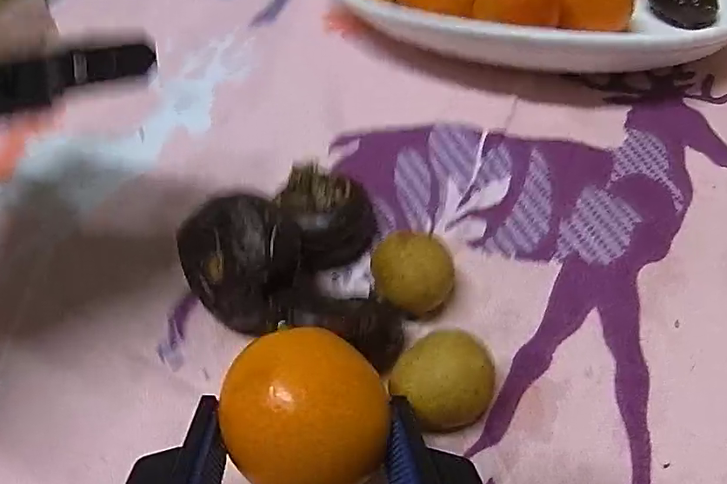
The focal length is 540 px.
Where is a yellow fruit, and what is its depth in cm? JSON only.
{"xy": [304, 407], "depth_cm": 10.5}
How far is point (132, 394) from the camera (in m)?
0.170
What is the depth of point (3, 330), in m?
0.210
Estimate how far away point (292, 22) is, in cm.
29.1
